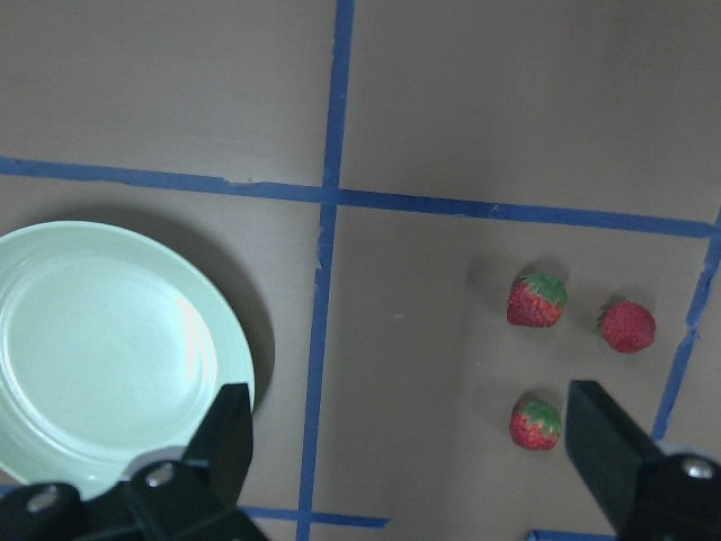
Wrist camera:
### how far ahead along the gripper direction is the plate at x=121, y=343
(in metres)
0.170

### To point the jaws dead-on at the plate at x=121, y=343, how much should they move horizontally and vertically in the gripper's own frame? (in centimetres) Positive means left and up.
+17.5, -4.6

